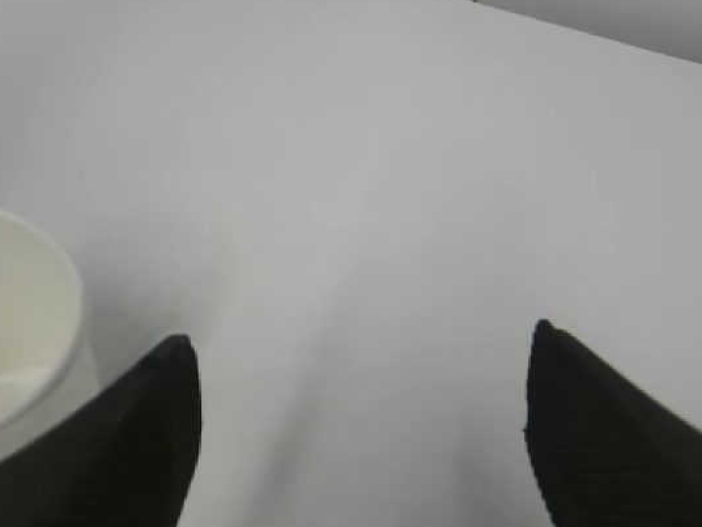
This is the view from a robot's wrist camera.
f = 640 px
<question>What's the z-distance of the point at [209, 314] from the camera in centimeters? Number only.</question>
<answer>27.5</answer>
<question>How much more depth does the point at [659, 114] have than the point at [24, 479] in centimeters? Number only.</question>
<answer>28.0</answer>
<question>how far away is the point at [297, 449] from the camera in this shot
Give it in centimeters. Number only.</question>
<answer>24.5</answer>
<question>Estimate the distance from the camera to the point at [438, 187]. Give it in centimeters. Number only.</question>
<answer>32.2</answer>
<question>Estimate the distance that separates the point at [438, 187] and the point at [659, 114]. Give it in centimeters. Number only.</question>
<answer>14.1</answer>
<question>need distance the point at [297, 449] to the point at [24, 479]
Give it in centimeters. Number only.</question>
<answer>17.6</answer>
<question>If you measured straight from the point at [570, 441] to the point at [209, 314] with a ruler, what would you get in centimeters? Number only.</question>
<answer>19.9</answer>
